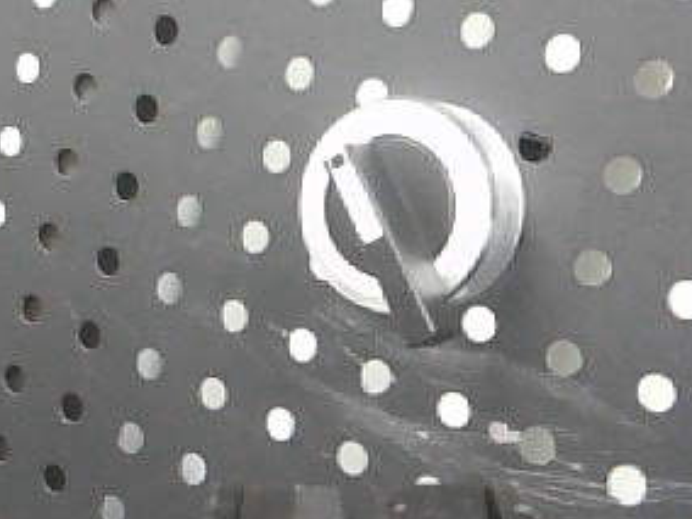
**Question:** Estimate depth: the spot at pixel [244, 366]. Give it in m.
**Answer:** 0.250 metres.

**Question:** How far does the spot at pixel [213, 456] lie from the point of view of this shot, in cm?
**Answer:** 25.5 centimetres.

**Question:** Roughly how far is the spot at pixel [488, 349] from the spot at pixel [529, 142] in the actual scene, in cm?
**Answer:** 3.9 centimetres.

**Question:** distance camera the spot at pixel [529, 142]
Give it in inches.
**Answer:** 8.8 inches.

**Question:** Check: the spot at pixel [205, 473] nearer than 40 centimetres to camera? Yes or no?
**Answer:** Yes.

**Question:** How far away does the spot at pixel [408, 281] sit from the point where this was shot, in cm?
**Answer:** 21.0 centimetres.

